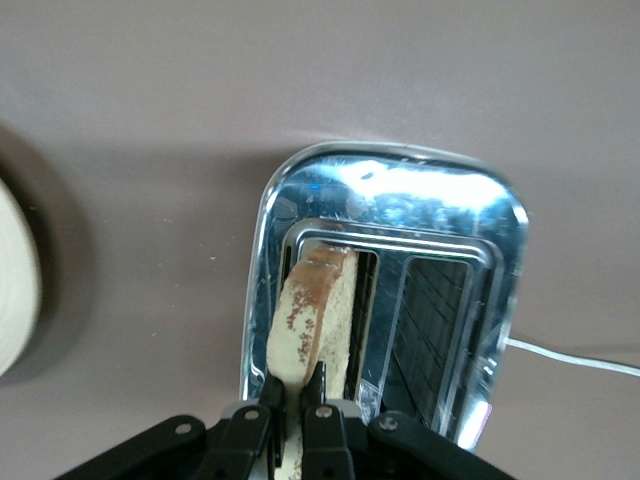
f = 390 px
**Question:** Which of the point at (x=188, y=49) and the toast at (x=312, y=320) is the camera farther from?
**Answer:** the point at (x=188, y=49)

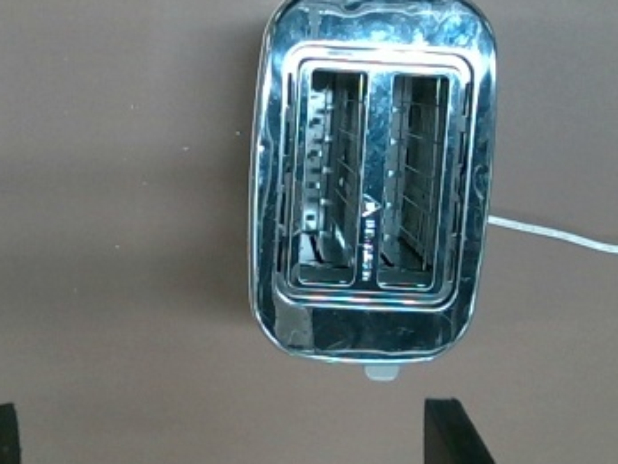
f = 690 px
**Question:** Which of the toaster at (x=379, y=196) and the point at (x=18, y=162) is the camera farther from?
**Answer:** the point at (x=18, y=162)

